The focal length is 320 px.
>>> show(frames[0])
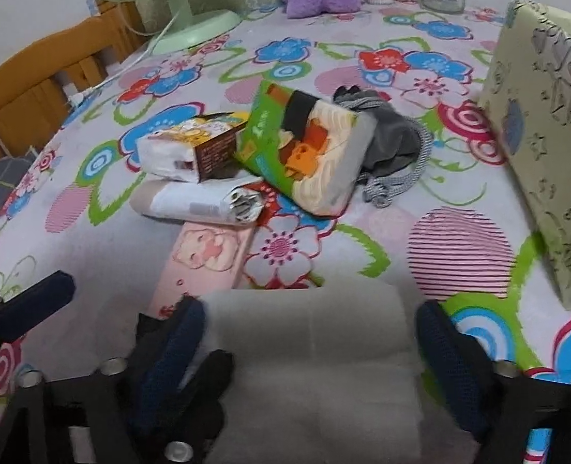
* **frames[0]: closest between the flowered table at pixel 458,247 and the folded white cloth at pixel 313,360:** folded white cloth
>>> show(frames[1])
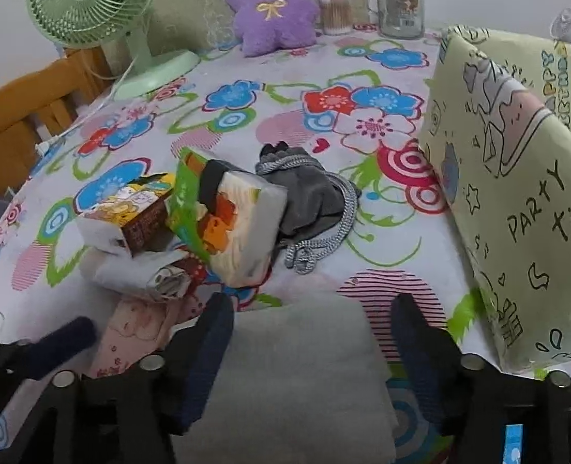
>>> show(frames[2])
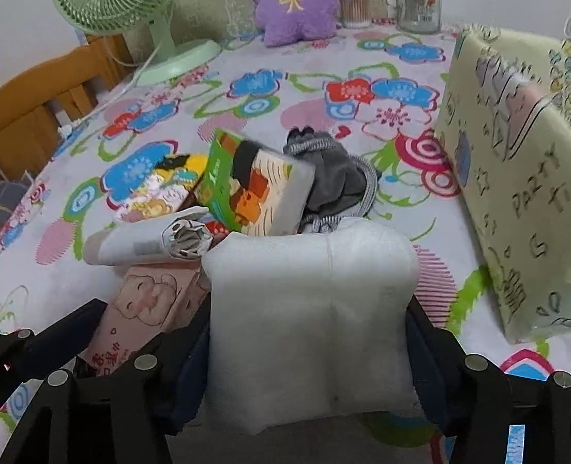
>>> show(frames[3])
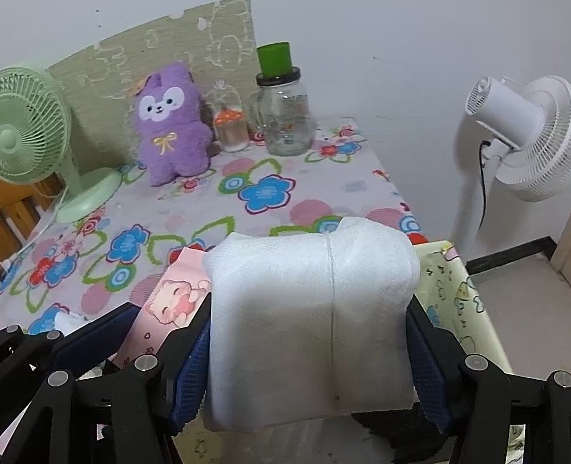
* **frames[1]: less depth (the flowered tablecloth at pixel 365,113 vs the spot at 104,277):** spot at 104,277
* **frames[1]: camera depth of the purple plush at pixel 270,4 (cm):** 39.3
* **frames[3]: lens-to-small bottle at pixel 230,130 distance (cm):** 55.2
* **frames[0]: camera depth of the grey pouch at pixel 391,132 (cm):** 15.8
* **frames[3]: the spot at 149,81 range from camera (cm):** 51.7
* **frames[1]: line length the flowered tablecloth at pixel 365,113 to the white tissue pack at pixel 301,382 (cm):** 23.6
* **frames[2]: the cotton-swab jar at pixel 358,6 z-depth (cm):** 43.9
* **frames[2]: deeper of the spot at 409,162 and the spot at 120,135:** spot at 120,135
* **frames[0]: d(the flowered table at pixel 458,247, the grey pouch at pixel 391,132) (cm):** 7.0
